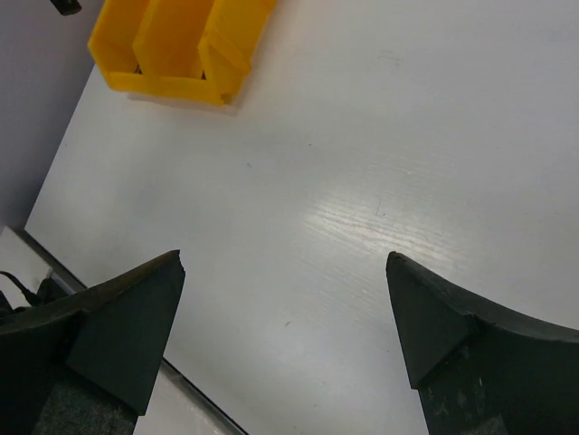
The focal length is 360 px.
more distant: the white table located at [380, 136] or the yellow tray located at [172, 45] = The yellow tray
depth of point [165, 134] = 49 centimeters
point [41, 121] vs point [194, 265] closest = Point [194, 265]
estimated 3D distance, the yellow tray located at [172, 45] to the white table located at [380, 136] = 32 centimeters
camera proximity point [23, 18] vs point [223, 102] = Point [223, 102]
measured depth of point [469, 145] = 29 centimeters
